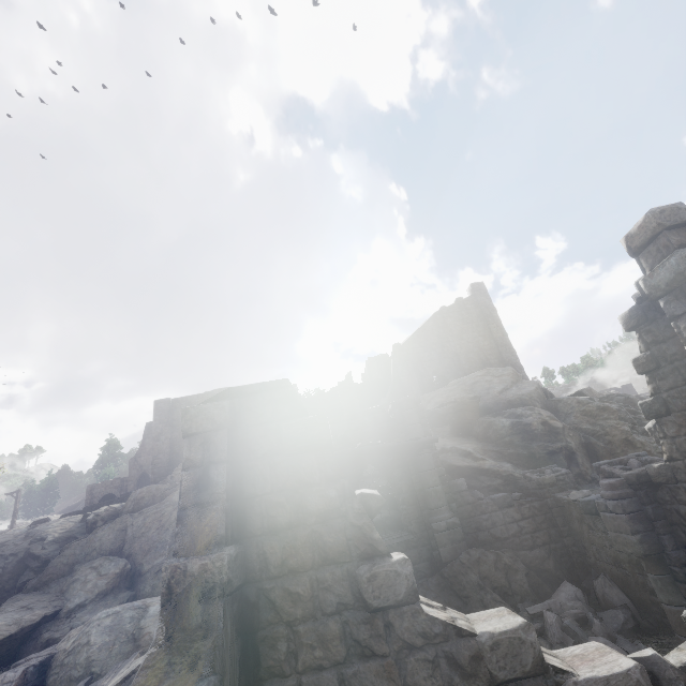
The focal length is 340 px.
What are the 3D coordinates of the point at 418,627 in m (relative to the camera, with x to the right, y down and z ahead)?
(0.87, 3.27, 3.94)

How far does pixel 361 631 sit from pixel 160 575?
60.5 ft

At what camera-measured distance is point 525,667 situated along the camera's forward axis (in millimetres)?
3754

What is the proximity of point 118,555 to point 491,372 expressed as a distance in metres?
25.6

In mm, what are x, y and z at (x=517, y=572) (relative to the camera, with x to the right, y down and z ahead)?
(5812, 7672, 11445)

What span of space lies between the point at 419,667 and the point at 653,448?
22.9m

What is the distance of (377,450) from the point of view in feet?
34.9

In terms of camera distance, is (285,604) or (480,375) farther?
(480,375)

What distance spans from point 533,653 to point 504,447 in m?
16.8

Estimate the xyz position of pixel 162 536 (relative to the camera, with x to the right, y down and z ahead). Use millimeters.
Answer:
(-10005, 10717, 19000)

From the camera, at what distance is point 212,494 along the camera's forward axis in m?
4.30

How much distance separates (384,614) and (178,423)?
26598 millimetres

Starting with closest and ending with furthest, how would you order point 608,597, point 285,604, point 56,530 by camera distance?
point 285,604 → point 608,597 → point 56,530

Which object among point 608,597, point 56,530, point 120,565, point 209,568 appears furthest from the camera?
point 56,530

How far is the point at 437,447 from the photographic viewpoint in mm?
18047

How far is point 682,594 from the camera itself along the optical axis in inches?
313

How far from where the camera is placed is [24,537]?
23.2 metres

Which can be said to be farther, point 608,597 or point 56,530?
point 56,530

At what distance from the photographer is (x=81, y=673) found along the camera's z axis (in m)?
10.5

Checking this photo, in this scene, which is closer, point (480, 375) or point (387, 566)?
point (387, 566)

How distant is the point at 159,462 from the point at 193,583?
2548 cm

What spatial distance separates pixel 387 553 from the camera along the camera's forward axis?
4254mm

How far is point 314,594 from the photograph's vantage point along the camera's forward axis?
162 inches
